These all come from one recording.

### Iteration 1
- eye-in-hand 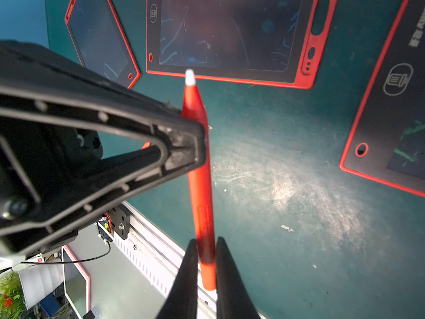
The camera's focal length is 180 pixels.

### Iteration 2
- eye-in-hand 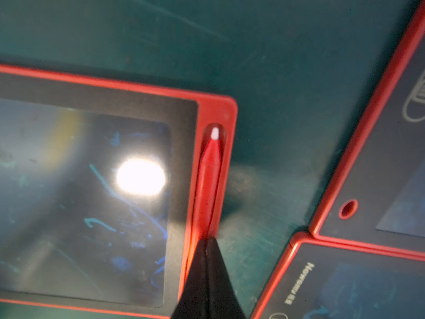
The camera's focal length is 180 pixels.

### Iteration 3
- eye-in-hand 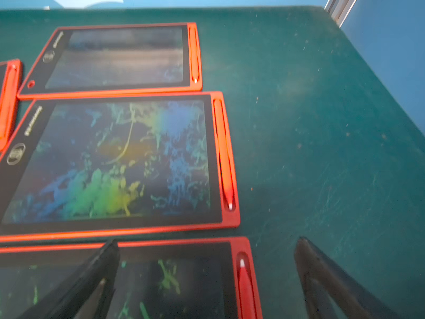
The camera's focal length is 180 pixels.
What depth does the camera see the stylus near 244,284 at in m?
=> approximately 0.140 m
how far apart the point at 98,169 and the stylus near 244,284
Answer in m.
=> approximately 0.160 m
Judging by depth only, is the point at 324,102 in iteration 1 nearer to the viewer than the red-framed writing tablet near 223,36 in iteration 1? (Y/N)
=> Y
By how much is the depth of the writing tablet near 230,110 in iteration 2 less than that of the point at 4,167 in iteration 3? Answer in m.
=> 0.094 m
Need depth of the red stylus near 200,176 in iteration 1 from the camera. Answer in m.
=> approximately 0.077 m
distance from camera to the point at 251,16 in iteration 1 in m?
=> approximately 0.176 m
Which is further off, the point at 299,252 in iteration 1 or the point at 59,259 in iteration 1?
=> the point at 59,259 in iteration 1
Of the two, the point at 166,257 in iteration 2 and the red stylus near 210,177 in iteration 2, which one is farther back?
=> the point at 166,257 in iteration 2
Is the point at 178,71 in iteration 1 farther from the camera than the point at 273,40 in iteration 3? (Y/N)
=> N
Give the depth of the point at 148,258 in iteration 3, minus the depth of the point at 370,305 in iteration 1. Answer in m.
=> -0.040 m
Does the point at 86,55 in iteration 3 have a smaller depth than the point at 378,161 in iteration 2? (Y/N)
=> N
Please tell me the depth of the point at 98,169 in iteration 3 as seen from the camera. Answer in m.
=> approximately 0.171 m
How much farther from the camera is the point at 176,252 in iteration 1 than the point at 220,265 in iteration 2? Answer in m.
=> 0.233 m
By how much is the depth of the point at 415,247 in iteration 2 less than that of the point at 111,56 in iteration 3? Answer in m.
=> 0.146 m
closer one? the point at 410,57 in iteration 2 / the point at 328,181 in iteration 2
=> the point at 410,57 in iteration 2
